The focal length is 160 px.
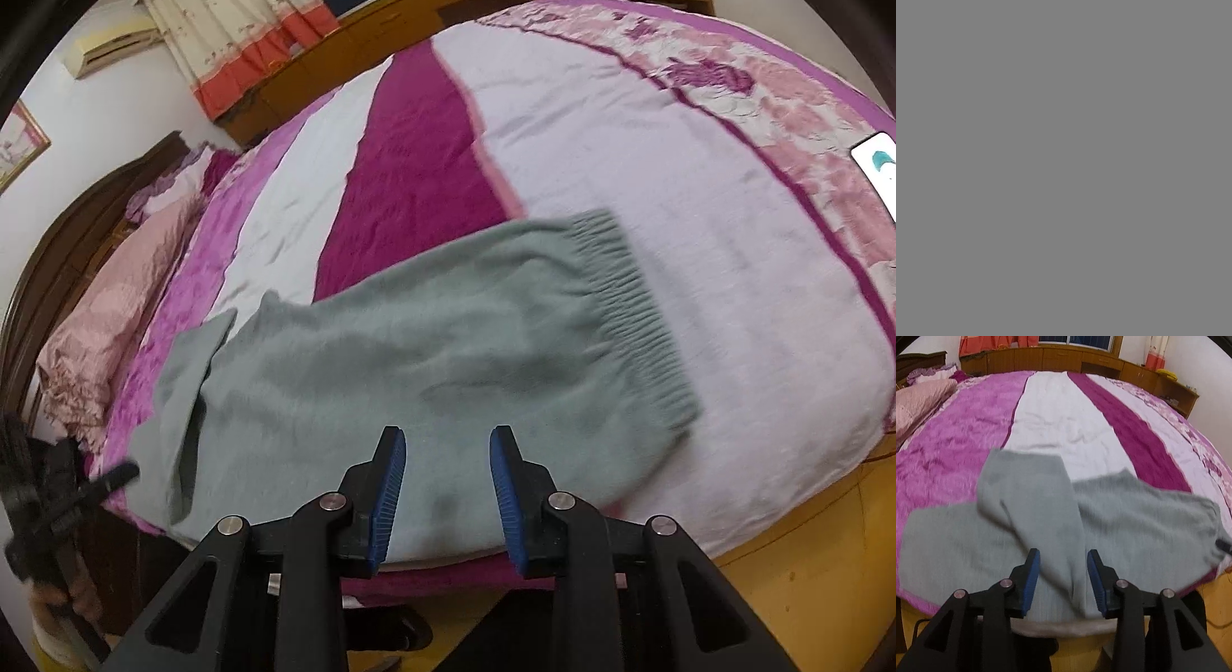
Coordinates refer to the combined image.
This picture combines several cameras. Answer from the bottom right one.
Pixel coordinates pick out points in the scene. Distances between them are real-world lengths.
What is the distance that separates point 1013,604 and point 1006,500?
0.17m

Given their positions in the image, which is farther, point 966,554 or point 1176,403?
point 1176,403

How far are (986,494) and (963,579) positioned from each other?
0.12 metres

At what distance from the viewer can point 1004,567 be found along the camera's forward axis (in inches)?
6.52

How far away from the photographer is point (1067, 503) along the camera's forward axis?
223 mm

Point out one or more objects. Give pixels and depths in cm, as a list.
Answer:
- bed [1064, 421]: 40.0 cm
- grey pants [1027, 501]: 21.7 cm

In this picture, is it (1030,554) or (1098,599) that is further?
(1030,554)

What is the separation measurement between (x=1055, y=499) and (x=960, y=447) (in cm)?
28.6

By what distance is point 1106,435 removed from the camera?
1.229 ft

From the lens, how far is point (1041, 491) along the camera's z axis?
0.749ft

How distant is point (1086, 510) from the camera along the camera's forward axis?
22.1 cm

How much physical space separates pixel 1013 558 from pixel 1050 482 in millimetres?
124

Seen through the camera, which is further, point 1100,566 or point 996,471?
point 996,471

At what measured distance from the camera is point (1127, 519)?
0.22 metres

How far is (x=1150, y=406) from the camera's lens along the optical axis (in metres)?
0.65

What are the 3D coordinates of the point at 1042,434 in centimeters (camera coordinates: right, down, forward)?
(-5.1, -16.8, 35.3)

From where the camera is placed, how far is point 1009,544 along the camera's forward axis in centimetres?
18.3

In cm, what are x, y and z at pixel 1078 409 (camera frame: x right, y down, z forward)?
(4.8, -32.3, 46.6)
